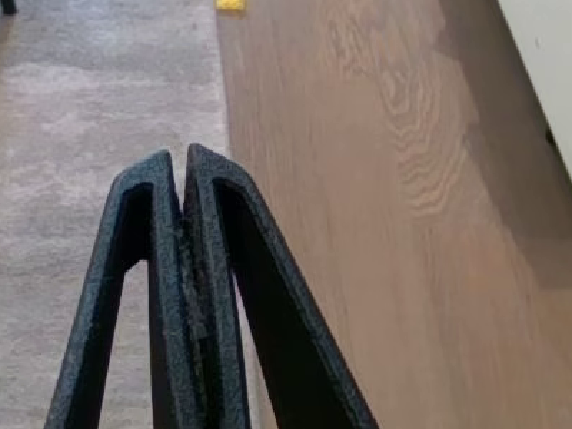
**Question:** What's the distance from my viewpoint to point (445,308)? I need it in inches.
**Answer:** Around 55.3 in.

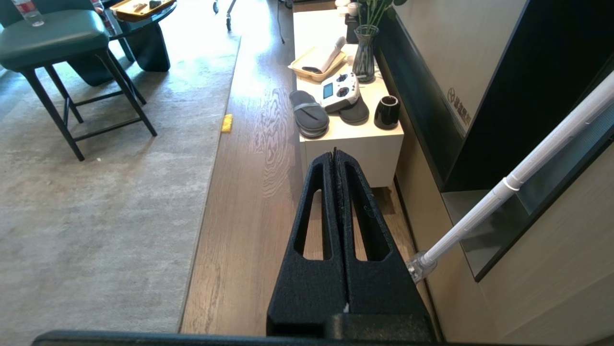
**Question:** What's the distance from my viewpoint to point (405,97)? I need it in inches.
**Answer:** Around 49.1 in.

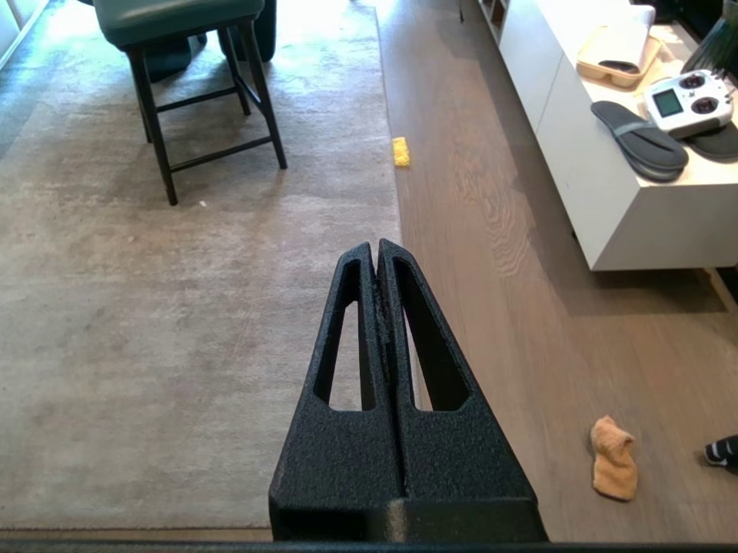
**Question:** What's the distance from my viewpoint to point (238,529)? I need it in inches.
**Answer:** Around 38.4 in.

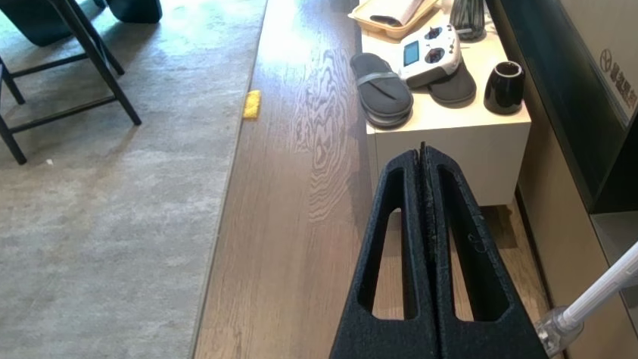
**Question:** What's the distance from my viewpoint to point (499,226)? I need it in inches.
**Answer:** Around 54.2 in.

